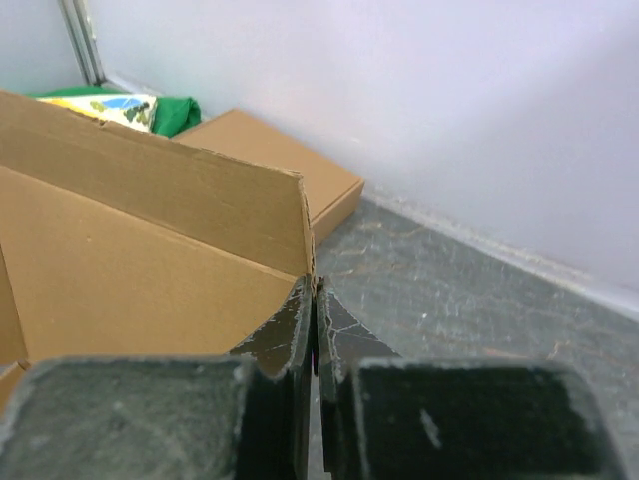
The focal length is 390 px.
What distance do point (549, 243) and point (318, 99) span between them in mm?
393

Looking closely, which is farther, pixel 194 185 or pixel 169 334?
pixel 169 334

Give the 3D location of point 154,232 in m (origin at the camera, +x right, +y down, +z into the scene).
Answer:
(-0.088, -0.005, 0.208)

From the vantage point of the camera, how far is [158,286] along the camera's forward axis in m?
0.224

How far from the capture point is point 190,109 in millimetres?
691

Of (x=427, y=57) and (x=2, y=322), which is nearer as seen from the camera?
(x=2, y=322)

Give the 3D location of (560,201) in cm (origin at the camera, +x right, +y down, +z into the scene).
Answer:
(31.6, -5.2, 50.7)

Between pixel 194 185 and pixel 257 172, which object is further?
pixel 194 185

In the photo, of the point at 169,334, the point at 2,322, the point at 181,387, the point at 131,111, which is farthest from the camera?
the point at 131,111

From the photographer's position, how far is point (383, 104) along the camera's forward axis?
528mm

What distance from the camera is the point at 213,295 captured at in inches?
8.22

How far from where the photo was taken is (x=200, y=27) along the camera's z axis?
2.010 feet

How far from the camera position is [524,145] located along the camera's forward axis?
0.481 metres

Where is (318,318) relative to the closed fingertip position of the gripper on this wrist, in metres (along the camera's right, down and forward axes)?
(0.001, 0.004, -0.044)

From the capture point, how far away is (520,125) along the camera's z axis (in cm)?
46.8

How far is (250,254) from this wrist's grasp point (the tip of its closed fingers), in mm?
51

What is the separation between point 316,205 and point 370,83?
0.590ft

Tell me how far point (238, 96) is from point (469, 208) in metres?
0.412

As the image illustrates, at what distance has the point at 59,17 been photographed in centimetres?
71.3

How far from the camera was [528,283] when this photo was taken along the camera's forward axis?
0.556m

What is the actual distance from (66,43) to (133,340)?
2.488 ft

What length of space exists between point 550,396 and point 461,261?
568 millimetres

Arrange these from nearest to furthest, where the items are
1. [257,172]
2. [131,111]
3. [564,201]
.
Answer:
[257,172] < [564,201] < [131,111]

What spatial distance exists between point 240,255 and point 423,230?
45.8 centimetres

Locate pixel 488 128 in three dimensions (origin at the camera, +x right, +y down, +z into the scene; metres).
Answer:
(0.213, -0.141, 0.487)

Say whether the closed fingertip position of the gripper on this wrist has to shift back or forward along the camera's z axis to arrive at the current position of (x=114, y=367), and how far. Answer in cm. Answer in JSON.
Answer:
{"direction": "back", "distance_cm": 11.6}

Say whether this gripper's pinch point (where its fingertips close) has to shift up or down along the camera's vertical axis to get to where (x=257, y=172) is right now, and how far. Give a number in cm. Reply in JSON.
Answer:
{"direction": "up", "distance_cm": 4.5}
